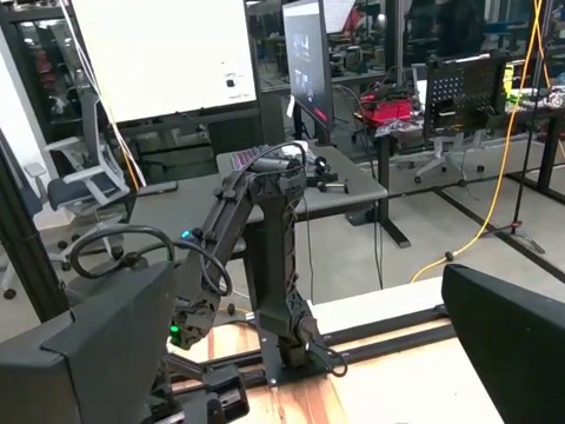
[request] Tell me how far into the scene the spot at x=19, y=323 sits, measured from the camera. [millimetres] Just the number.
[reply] 2253
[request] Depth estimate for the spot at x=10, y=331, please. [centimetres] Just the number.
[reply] 219.8
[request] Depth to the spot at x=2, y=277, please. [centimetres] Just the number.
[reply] 274.1
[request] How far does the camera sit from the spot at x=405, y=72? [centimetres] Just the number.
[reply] 342.7
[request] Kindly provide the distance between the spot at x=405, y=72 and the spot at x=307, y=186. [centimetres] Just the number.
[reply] 276.0
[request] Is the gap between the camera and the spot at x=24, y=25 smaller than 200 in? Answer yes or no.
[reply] Yes.
